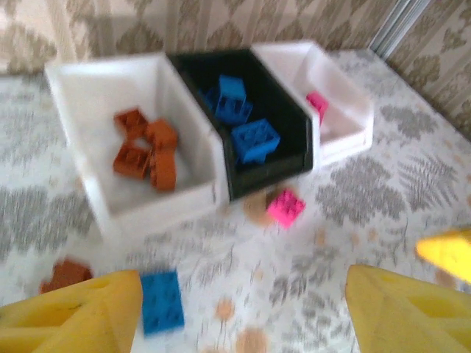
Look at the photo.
Prompt: In a coordinate system for this image where y increases upward, would the pink brick at (285,209) get a higher y value than the blue brick at (163,309)?
Response: yes

Prompt: If someone said the pink brick at (285,209) is to the right of the blue brick at (163,309) in this photo, would they be right?
Response: yes

Prompt: Which way should the gripper move sideways to back away from the pink brick at (285,209), right or left, from the camera's view?
Response: left

Prompt: Printing this photo line by line beginning at the top, would the pink brick at (285,209) start printing earlier than the blue brick at (163,309)?
Response: yes

